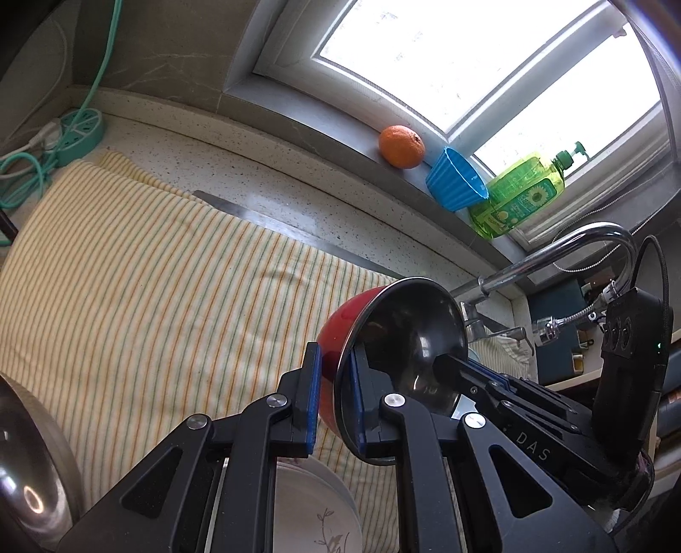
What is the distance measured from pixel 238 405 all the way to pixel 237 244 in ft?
0.51

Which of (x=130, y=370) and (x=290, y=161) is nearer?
(x=130, y=370)

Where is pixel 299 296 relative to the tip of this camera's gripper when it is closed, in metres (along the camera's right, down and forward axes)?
(-0.036, -0.021, 0.133)

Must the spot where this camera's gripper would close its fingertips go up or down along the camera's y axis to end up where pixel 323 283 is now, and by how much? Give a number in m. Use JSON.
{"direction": "up", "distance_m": 0.033}

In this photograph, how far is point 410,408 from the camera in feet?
0.24

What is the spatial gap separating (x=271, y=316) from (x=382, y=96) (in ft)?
1.28

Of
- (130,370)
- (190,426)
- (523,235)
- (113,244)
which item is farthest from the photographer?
(523,235)

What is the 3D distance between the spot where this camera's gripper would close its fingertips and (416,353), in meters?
0.07

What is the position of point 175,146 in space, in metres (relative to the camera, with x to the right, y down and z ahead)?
(-0.234, -0.199, 0.290)

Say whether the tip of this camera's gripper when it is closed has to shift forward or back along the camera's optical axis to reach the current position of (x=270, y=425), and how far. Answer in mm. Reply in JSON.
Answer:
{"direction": "back", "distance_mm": 62}

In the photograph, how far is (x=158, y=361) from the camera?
0.556 feet

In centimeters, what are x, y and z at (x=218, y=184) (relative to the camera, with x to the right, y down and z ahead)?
(-15.6, -13.0, 30.5)

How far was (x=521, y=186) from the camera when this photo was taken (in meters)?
0.36

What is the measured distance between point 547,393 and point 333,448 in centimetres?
18.9

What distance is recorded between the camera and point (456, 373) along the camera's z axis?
150 mm

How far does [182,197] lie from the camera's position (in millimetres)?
241

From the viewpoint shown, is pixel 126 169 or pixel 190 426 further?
pixel 126 169

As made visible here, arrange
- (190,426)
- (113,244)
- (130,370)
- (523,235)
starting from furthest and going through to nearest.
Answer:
(523,235) → (113,244) → (130,370) → (190,426)

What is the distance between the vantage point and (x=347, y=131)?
353 mm

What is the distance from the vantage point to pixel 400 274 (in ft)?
1.32

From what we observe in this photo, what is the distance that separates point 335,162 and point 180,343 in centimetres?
31.2

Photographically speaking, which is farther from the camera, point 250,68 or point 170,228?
point 250,68

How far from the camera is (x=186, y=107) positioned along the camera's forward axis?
0.885ft

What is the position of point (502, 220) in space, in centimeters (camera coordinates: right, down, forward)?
(31.5, -11.7, 41.2)

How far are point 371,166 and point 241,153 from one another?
0.20 m

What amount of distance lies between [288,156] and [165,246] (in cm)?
21.8

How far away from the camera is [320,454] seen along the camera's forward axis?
0.20m
